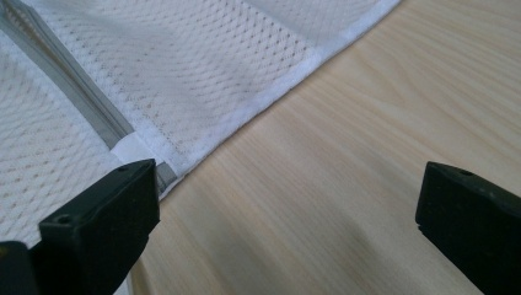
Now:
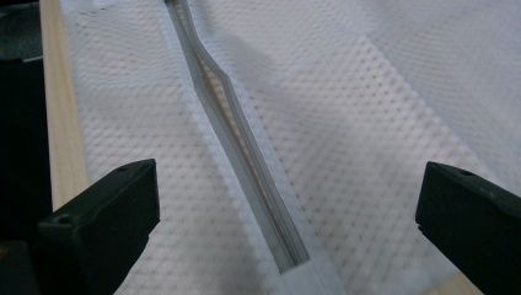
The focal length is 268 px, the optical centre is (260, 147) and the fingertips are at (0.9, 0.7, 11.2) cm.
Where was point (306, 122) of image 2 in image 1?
[130, 36]
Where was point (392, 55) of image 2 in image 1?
out of view
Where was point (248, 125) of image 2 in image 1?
[62, 44]
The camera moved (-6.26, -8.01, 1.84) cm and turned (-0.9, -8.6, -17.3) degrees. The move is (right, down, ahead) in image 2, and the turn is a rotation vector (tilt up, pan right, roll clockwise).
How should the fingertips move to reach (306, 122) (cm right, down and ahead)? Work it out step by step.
Same point in image 1: (130, 36)
Lens distortion: small
With the camera's turn undone = (130, 36) rotated by (0.9, 8.6, 17.3) degrees = (212, 10)
Parallax in y = 10 − 122 = -112 px
Pixels from centre = 10 − 147 = -137 px
Depth = (focal length × move down − pixels from centre × move ahead) / parallax = (268 × (-8.01) − (-137) × 1.84) / (-112) = (-2146.68 − (-252.08)) / (-112) = -1894.6 / (-112) = 16.9 cm
Right of the camera = (x − centre x) × depth / focal length = (306 − 260) × 16.9 / 268 = 2.9 cm
Down from the camera = (y − centre y) × depth / focal length = (122 − 147) × 16.9 / 268 = -1.6 cm
Offset = (right, down, depth) − fingertips = (2.9, -1.6, 16.9) − (0.9, 0.7, 11.2) = (2.0, -2.3, 5.7) cm
Would the fingertips close on that exact spot? no
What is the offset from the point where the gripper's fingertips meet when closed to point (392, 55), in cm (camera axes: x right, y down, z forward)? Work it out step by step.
Same point in image 1: out of view, so can't triangulate
Depth ≈ 19.2 cm
Right of the camera = (x − centre x) × depth / focal length = (392 − 260) × 19.2 / 268 = 9.5 cm
Down from the camera = (y − centre y) × depth / focal length = (55 − 147) × 19.2 / 268 = -6.6 cm
Offset = (right, down, depth) − fingertips = (9.5, -6.6, 19.2) − (0.9, 0.7, 11.2) = (8.6, -7.3, 8.0) cm
Would the fingertips close on that exact spot? no
